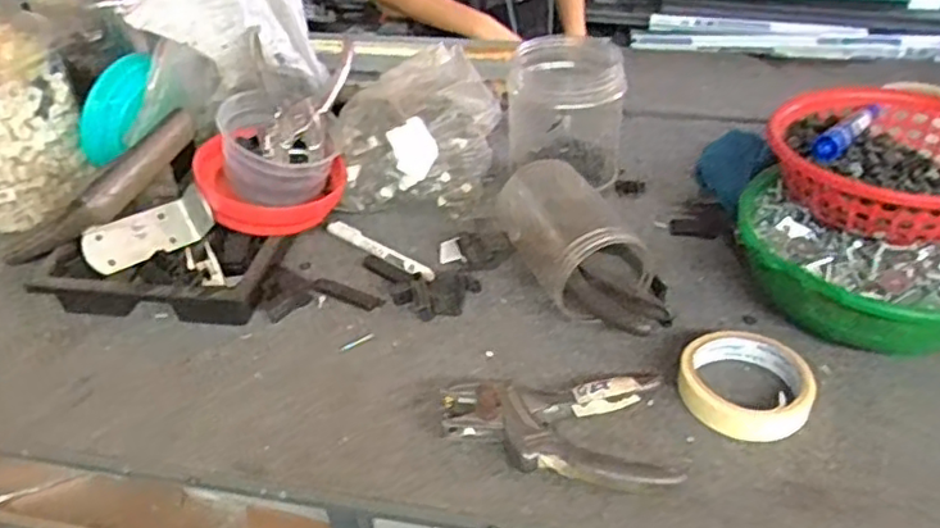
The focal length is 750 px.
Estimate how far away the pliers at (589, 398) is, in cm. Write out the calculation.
Opposite edges: (441, 394), (660, 384)
Actual span across the view ≈ 15.9 cm
Span in pixels = √((660 - 441)² + (394 - 384)²) = 219 px
Distance from the camera = focal length · actual span / span in pixels = 750 · 15.9 / 219 = 54.5 cm
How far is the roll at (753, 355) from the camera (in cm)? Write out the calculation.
Opposite edges: (676, 384), (817, 384)
Actual span across the view ≈ 10.7 cm
Span in pixels = 817 - 676 = 141 px
Distance from the camera = focal length · actual span / span in pixels = 750 · 10.7 / 141 = 56.9 cm
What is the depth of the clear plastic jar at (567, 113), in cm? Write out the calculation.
Opposite edges: (598, 38), (599, 192)
Actual span across the view ≈ 16.1 cm
Span in pixels = √((599 - 598)² + (192 - 38)²) = 154 px
Distance from the camera = focal length · actual span / span in pixels = 750 · 16.1 / 154 = 78.4 cm
